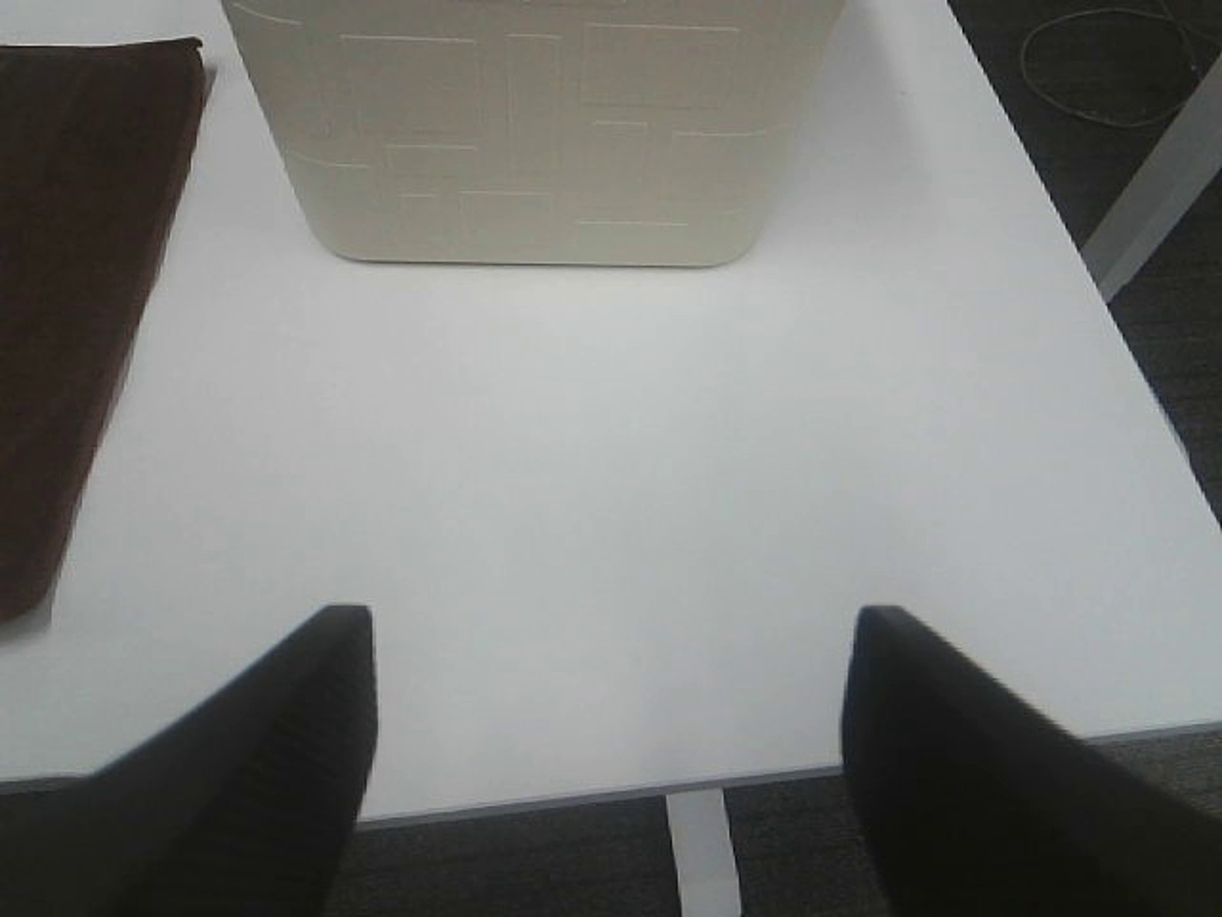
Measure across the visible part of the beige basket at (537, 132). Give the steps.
Physical size ≈ 20.4 cm
Edges: (273, 132), (793, 132)
Size in pixels = 793 - 273 = 520 px
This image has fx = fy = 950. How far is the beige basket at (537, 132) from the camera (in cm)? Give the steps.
Depth = focal length · physical size / size in pixels = 950 · 20.4 / 520 = 37.3 cm
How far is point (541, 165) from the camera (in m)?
0.39
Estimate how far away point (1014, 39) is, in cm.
192.4
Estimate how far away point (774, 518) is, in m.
0.40
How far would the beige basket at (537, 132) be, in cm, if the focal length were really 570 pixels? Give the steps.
Depth = focal length · physical size / size in pixels = 570 · 20.4 / 520 = 22.4 cm
